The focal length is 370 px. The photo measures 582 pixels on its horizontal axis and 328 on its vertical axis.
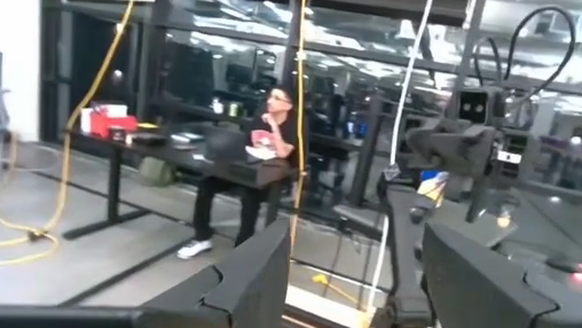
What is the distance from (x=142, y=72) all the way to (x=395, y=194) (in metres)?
3.856

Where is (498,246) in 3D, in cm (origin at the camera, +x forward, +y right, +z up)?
(122.2, 72.3, -28.5)

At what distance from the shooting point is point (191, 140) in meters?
2.741

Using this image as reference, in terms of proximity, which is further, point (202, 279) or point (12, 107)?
point (12, 107)

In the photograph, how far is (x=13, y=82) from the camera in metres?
4.224

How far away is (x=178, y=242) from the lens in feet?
9.490

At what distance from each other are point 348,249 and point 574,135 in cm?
215.6

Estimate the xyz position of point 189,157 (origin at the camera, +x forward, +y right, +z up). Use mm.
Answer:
(2382, -628, 38)

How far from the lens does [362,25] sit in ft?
11.164

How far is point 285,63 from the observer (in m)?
3.648

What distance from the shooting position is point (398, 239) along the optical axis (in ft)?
2.496

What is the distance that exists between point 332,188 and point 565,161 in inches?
81.84

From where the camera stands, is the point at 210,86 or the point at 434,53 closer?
the point at 434,53

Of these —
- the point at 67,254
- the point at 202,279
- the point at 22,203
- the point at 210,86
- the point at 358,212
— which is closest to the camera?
the point at 202,279

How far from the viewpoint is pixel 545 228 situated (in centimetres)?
310.6

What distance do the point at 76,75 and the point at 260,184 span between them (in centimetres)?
335.5

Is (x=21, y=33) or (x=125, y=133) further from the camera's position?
(x=21, y=33)

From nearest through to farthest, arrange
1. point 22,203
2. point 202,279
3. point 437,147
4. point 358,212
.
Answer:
point 202,279
point 437,147
point 358,212
point 22,203

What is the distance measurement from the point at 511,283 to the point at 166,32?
4.367 m

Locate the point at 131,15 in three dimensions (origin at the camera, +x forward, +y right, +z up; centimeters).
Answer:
(403.9, -166.2, 155.2)

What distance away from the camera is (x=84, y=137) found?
8.270 ft

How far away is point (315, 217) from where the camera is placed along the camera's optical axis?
12.332 ft

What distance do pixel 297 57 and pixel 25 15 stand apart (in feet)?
10.051
